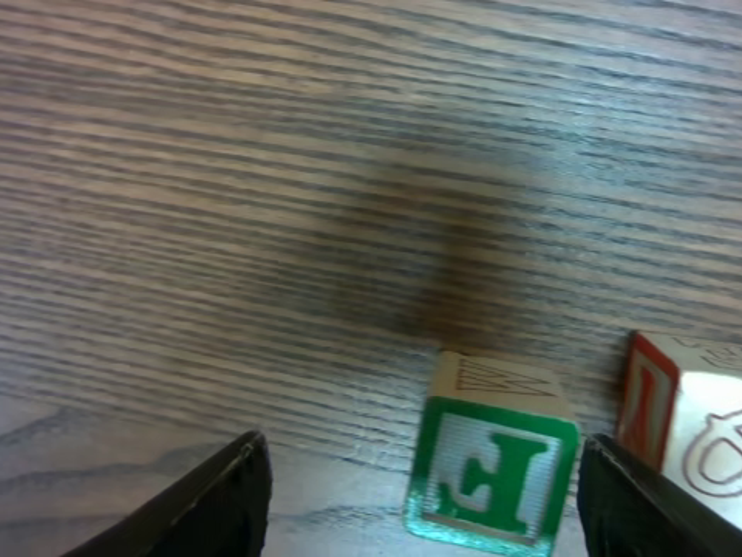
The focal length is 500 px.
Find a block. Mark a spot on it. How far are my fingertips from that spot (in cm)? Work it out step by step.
Where the fingertips would meet: at (421, 460), depth ≈ 9.5 cm
Block: at (500, 438), depth ≈ 9.3 cm
Ahead = object depth - fingertip depth = 9.3 - 9.5 = -0.2 cm
Right of the fingertips ≈ 1.5 cm
Down from the fingertips ≈ -0.5 cm
Total distance = √(ahead² + right² + down²) = √((-0.2)² + 1.5² + (-0.5)²) = 1.6 cm
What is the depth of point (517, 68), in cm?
11.3
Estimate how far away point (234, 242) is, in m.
0.13
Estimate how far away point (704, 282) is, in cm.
11.5
